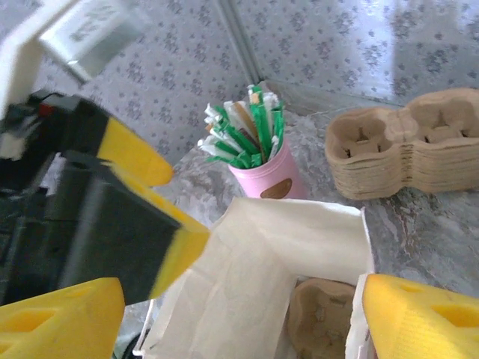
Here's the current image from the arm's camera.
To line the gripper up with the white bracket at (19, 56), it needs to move 9 cm left.
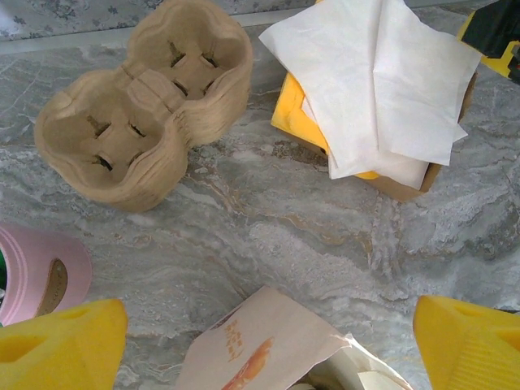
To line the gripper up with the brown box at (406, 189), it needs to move 18 cm right.
